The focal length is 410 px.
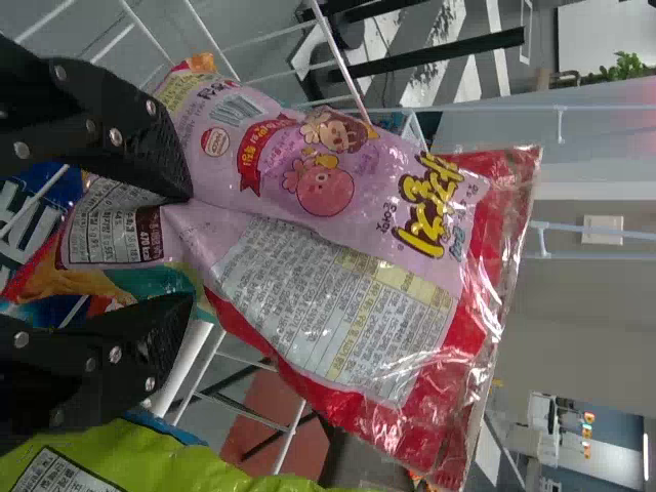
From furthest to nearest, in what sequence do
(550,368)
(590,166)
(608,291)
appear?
1. (550,368)
2. (608,291)
3. (590,166)

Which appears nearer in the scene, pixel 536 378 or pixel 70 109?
pixel 70 109

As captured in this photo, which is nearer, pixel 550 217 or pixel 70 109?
pixel 70 109

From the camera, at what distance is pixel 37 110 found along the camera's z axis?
100 mm

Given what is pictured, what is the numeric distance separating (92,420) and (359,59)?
2.443m

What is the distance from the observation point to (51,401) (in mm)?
109

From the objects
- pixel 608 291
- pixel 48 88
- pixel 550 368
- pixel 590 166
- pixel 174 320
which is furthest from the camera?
pixel 550 368

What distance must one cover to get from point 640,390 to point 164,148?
72.12 inches

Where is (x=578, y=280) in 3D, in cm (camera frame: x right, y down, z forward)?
(77.5, 11.6, 126.4)

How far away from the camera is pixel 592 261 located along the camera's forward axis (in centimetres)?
122.8

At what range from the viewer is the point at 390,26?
2.578m

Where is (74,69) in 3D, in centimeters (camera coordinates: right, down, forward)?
(-6.6, -4.5, 10.2)

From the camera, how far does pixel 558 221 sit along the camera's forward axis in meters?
1.447

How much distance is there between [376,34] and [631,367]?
7.027ft

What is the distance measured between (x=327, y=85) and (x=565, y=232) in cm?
127.8

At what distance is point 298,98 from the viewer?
6.130ft

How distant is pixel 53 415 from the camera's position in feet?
0.345

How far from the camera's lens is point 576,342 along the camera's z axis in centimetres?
137.6

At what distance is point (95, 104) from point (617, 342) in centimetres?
157.7

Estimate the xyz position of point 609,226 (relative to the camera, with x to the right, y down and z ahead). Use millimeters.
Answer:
(919, -59, 1330)

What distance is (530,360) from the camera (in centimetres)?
158.1

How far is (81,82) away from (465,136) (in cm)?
210.3
